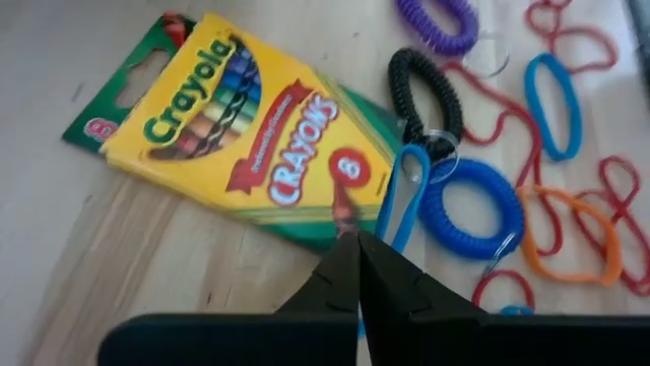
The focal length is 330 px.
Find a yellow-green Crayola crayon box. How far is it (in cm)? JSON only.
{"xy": [247, 132], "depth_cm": 12.1}
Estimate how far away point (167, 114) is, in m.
0.114
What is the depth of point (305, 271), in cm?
12.5
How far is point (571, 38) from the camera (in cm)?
24.2
